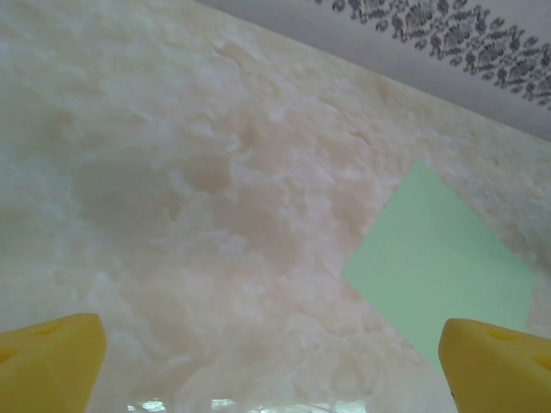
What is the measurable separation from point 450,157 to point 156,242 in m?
0.361

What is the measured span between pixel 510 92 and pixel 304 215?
16.35 inches

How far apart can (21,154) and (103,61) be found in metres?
0.103

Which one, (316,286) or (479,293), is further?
(479,293)

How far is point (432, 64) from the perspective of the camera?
0.441 m

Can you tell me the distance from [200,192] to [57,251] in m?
0.101

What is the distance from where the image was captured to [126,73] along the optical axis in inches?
10.77

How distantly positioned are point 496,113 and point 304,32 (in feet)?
1.109

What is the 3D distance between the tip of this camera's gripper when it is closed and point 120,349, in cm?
14.2

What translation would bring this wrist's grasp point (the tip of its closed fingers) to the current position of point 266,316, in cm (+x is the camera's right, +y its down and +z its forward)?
(-0.3, 4.1, 14.4)

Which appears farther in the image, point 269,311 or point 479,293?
point 479,293

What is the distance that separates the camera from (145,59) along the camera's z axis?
0.286 m

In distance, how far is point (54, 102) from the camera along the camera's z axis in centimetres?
23.9

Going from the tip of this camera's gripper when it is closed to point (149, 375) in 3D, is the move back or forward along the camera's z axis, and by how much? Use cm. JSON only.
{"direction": "forward", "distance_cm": 10.2}

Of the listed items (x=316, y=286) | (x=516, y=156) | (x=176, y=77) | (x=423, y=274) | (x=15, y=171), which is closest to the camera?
(x=15, y=171)

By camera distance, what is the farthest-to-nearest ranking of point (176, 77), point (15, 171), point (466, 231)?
point (466, 231)
point (176, 77)
point (15, 171)

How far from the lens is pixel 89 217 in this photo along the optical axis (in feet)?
0.714

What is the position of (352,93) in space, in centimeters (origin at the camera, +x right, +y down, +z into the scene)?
(9.4, -13.2, 38.3)

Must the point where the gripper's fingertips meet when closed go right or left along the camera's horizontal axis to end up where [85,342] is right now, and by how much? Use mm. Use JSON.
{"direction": "left", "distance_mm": 48}

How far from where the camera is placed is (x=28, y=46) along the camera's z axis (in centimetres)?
24.8

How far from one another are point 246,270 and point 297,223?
6.2 centimetres

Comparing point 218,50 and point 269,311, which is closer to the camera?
point 269,311

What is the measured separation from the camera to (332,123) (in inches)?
13.74

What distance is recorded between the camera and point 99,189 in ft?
0.746

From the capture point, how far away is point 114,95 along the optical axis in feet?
0.857

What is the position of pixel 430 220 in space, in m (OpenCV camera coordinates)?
(0.167, 0.012, 0.350)

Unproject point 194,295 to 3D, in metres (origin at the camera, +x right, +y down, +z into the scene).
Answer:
(-0.050, 0.057, 0.224)
